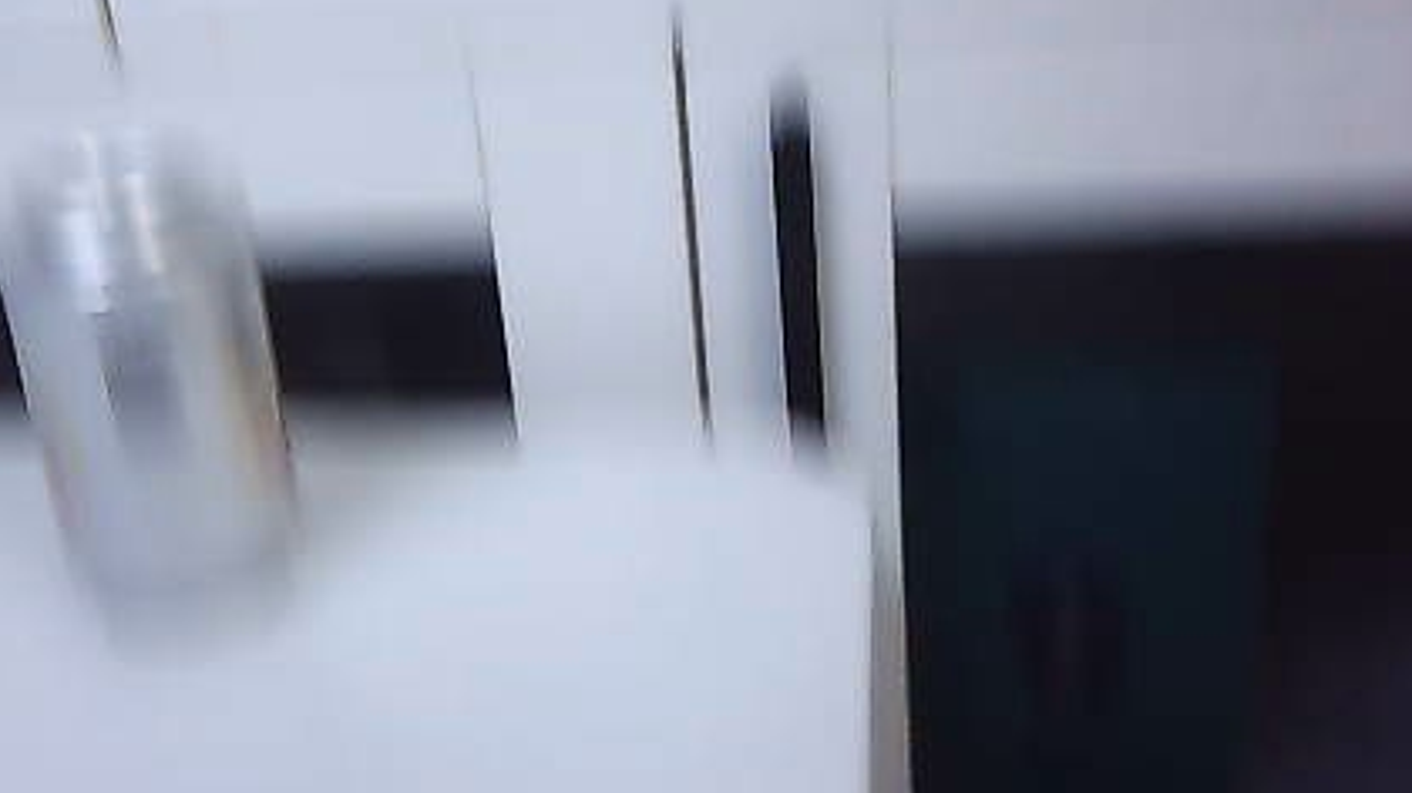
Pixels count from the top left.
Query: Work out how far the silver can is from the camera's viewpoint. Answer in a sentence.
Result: It's about 395 millimeters away.
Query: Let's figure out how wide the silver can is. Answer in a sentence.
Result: I'd put it at 64 millimeters.
